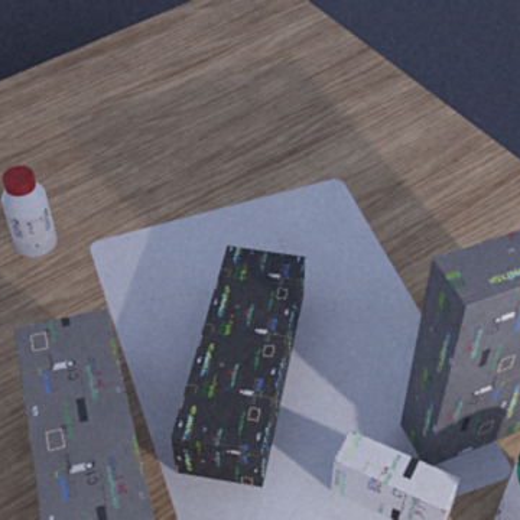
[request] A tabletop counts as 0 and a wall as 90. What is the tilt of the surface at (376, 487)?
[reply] about 89°
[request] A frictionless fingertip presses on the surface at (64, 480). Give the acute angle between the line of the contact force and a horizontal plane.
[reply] about 90°
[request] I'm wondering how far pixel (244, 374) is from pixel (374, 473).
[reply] about 13.7cm
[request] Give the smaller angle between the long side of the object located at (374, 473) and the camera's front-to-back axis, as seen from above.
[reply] about 61°
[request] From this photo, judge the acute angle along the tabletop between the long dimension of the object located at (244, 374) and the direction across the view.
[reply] about 79°
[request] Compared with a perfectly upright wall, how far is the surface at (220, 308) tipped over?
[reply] about 90°
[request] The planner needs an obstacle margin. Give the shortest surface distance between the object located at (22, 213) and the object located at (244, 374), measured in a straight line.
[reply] about 18.8cm
